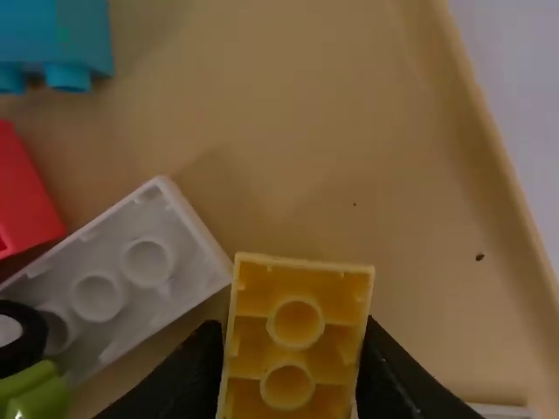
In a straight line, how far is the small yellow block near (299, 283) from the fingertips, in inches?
roughly 0.9 in
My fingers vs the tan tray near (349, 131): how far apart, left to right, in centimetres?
1.7 cm to the right
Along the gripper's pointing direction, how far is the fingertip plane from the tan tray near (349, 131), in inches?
roughly 1.0 in
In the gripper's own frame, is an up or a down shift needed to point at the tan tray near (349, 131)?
up
